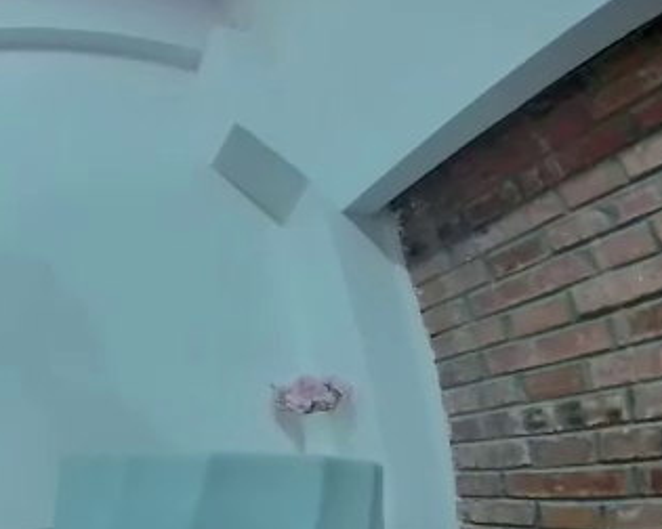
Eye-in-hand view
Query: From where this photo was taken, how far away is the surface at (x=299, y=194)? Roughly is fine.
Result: 28 inches
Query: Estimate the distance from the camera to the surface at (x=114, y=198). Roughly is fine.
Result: 22 inches
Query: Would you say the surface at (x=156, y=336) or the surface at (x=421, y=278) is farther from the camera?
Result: the surface at (x=421, y=278)
